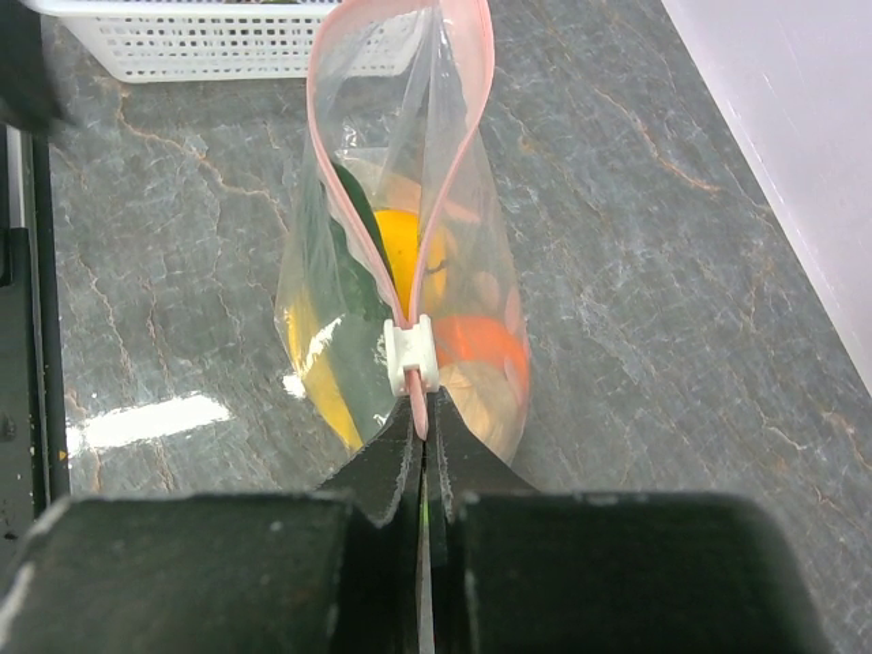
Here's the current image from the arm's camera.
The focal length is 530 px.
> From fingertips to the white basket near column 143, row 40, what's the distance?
About 17.4 in
